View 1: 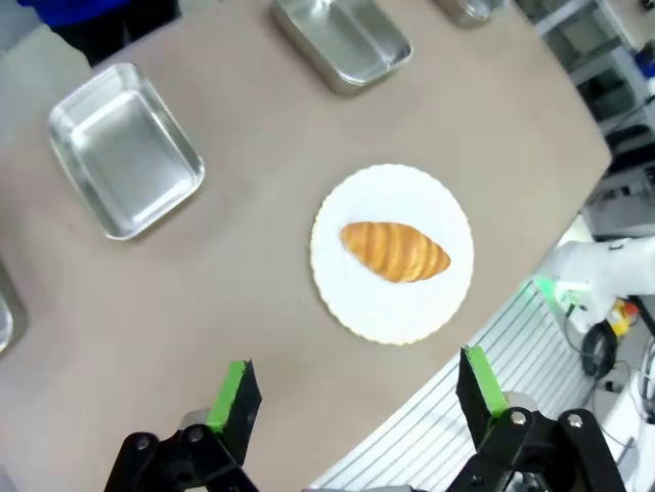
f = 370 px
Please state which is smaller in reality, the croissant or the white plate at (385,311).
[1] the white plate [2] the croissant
2
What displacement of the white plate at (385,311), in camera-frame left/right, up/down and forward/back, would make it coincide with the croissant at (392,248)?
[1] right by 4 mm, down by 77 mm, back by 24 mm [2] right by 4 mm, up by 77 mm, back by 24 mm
2
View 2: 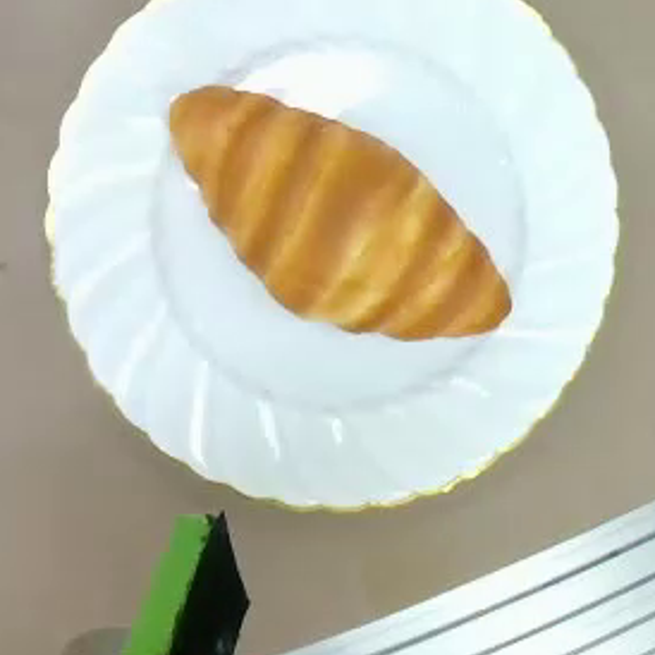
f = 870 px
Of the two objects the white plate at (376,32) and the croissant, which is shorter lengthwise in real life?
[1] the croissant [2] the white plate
1
